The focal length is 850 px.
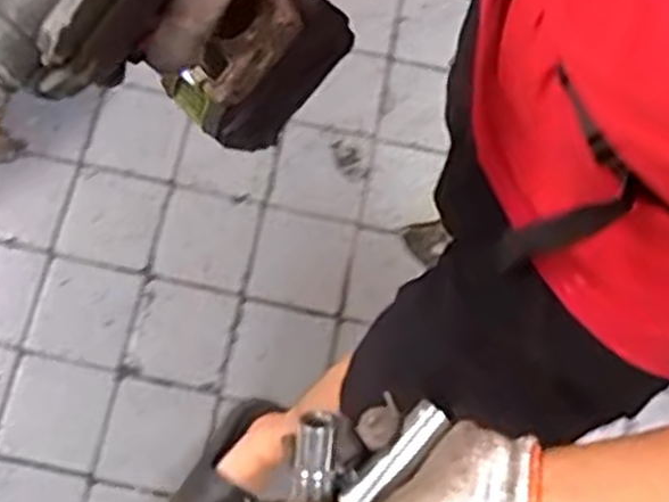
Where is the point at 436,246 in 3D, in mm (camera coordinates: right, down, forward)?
(165, -9, 1381)

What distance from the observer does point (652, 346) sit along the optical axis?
0.599m

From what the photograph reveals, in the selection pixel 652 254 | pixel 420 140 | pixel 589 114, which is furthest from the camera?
pixel 420 140

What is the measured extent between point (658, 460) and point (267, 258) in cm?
97.6

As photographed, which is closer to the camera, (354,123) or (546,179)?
(546,179)

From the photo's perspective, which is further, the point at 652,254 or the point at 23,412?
the point at 23,412

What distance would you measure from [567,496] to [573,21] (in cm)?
24.1

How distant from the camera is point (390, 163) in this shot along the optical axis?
1.400 metres

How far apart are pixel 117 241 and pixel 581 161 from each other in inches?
39.73

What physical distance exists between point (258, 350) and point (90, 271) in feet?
0.959

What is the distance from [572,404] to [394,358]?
0.166 meters

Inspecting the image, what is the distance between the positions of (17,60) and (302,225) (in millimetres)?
1002

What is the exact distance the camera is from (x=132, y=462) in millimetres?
1273

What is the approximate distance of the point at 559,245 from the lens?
488 millimetres

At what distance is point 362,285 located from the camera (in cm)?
136.0

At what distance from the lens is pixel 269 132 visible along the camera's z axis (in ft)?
1.995

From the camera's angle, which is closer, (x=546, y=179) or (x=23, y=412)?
(x=546, y=179)

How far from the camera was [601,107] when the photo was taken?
43.0cm

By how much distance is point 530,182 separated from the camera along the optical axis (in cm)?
54.6

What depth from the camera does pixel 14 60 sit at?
14.94 inches

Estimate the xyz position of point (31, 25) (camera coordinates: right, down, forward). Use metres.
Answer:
(-0.137, -0.101, 0.374)

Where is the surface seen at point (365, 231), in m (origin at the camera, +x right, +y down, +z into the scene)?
(0.051, -0.033, 1.377)

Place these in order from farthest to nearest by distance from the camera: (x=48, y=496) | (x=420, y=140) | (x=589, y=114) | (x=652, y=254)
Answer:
1. (x=420, y=140)
2. (x=48, y=496)
3. (x=652, y=254)
4. (x=589, y=114)
